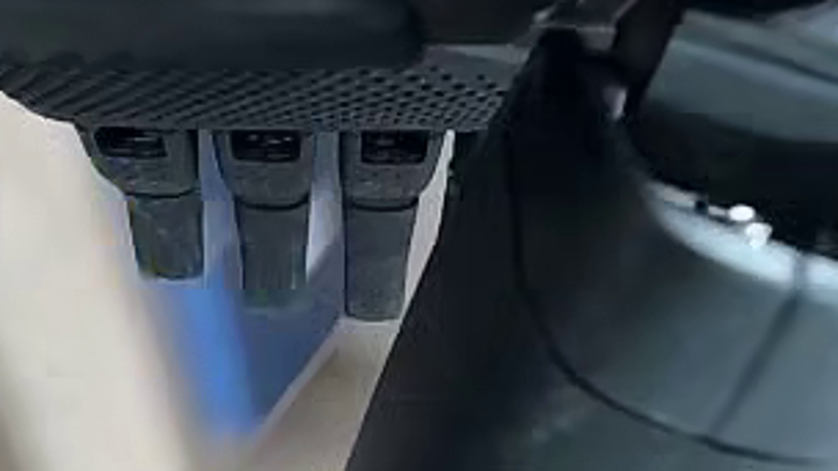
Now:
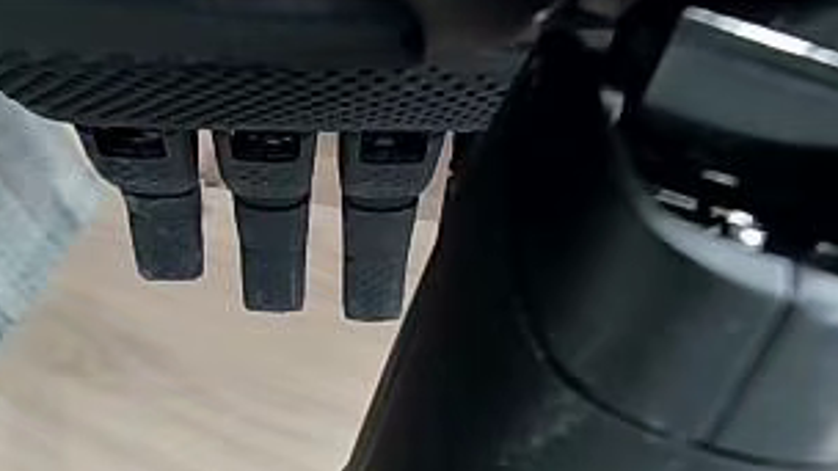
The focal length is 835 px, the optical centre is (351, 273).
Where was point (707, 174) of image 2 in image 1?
on the gripper
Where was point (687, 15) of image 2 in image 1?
on the gripper
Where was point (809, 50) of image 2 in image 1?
moved
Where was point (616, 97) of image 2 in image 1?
on the gripper
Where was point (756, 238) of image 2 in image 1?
on the gripper
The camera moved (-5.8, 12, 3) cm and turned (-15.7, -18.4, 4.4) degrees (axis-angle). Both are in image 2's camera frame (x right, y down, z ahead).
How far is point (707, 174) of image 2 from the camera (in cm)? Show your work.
Same point in image 1: it moves with the camera, so can't triangulate
Depth: about 5.7 cm
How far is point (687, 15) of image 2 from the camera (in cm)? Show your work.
Same point in image 1: it moves with the camera, so can't triangulate
Depth: about 5.3 cm
